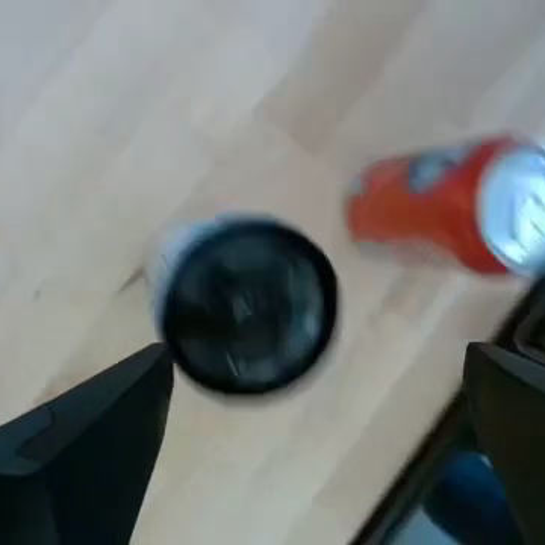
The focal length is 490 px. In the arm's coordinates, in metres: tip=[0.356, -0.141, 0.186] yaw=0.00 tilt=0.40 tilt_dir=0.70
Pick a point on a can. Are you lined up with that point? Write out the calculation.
Can: pixel (473, 205)
Where the gripper would land: (187, 280)
Gap right in the picture ≈ 0.101 m
Gap up in the picture ≈ 0.040 m
Picture right, in the arm's axes = (cos(yaw), sin(yaw)) = (cos(0.00), sin(0.00)) = (1.000, 0.000)
Picture up, in the arm's axes = (-sin(yaw), cos(yaw)) = (0.000, 1.000)
Move = gap right × picture right + gap up × picture up = 0.101 × (1.000, 0.000) + 0.040 × (0.000, 1.000) = (0.101, 0.040) m
Goal = tip + move = (0.356, -0.141) + (0.101, 0.040) = (0.457, -0.101) m
Length of the move = √(0.101² + 0.040²) = 0.109 m
Lined up (within 0.02 m)? 0.109 ≥ 0.02, so no
